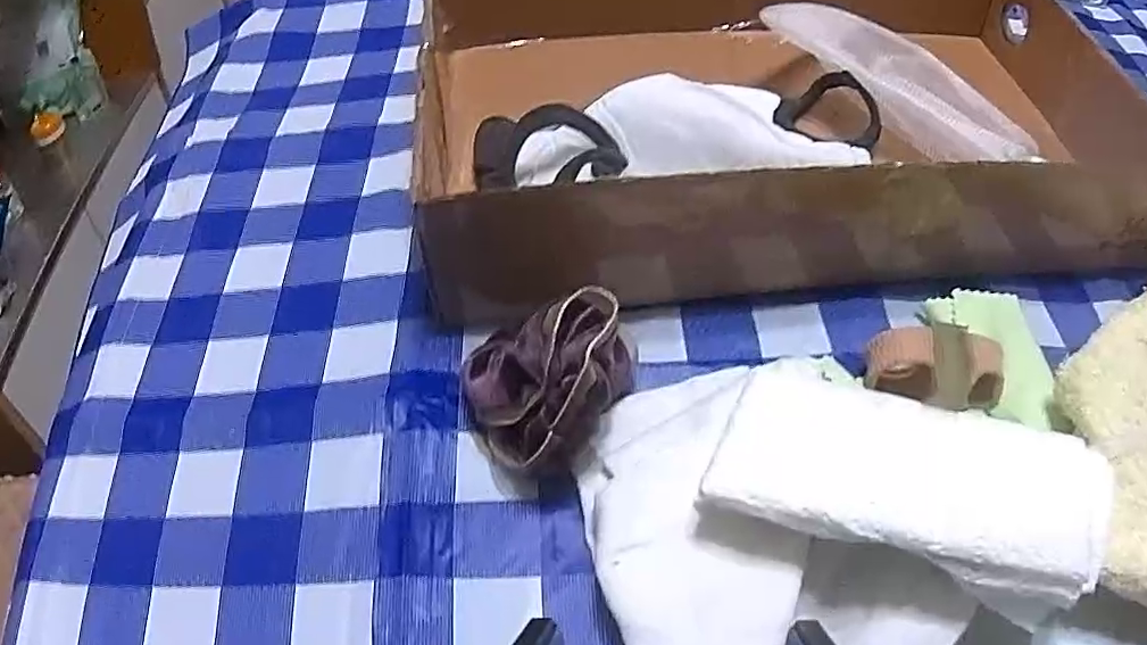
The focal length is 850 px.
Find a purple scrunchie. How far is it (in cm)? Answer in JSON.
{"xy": [546, 387], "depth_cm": 25.6}
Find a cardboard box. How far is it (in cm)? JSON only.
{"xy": [788, 240], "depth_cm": 30.7}
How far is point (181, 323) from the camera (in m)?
0.311
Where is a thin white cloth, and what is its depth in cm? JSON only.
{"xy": [688, 572], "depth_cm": 24.1}
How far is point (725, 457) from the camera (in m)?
0.242
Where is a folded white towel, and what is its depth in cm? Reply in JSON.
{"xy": [906, 506], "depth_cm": 23.0}
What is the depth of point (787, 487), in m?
0.235
